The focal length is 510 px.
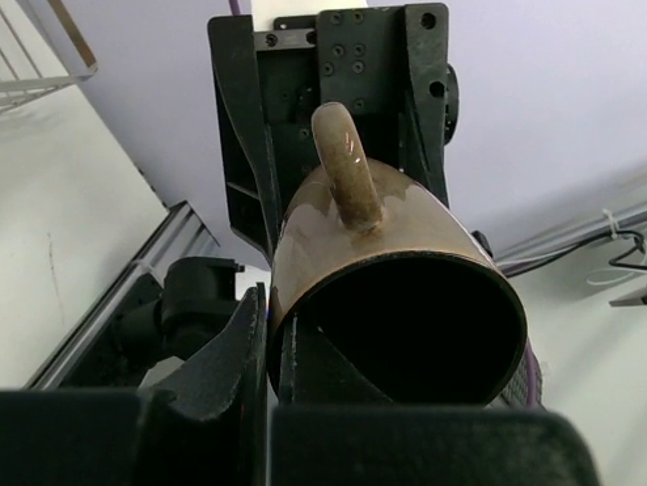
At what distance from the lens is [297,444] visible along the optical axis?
0.031 m

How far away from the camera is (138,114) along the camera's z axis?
71.9 centimetres

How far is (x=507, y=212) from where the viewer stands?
77.5 centimetres

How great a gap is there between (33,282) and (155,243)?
0.686 ft

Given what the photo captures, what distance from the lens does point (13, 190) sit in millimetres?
499

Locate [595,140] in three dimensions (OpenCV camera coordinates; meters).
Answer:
(0.370, -0.140, 0.709)

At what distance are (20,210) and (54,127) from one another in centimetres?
13.8

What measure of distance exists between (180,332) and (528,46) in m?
0.539

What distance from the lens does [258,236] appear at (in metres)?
0.231

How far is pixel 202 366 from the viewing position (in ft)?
0.290

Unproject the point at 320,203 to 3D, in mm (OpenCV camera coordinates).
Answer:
(-1, -11, 147)

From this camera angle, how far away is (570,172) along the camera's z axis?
735 mm

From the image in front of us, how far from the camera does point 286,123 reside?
24.3 cm

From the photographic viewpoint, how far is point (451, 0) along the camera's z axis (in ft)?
2.036

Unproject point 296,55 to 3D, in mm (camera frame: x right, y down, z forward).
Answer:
(-13, -88, 239)

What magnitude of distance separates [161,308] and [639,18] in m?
0.647

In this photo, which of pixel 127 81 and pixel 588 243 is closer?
pixel 127 81

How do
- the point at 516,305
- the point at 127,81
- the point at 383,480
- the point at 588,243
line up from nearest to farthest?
the point at 383,480
the point at 516,305
the point at 127,81
the point at 588,243

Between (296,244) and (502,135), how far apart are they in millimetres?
644

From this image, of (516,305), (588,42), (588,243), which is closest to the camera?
(516,305)

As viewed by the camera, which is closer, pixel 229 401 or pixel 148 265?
pixel 229 401

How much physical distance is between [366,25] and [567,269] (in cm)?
72.6

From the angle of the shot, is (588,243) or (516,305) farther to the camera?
(588,243)
